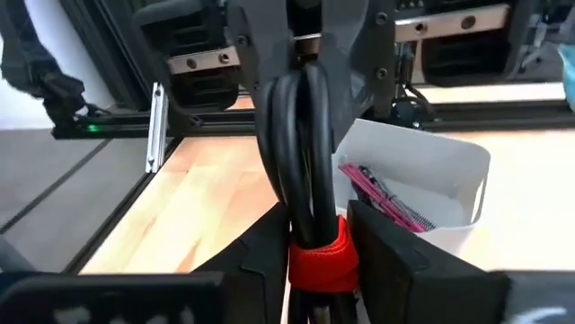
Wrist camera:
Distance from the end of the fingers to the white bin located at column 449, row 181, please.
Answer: 28.6 centimetres
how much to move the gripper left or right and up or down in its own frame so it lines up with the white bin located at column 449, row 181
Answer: 17.1 centimetres to the right; 8.4 centimetres down
